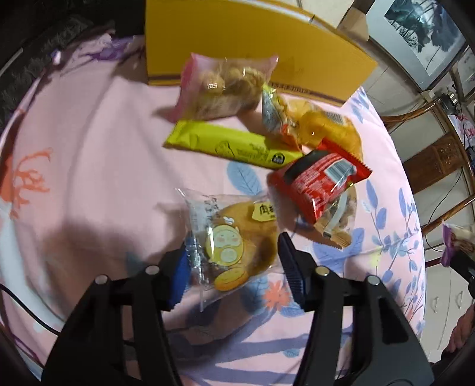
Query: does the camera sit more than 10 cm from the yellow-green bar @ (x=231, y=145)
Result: yep
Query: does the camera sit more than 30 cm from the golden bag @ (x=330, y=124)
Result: nope
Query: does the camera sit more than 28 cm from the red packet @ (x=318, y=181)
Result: nope
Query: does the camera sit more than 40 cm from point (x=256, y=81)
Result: nope
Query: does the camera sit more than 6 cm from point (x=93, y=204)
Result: yep
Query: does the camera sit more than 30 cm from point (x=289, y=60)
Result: nope
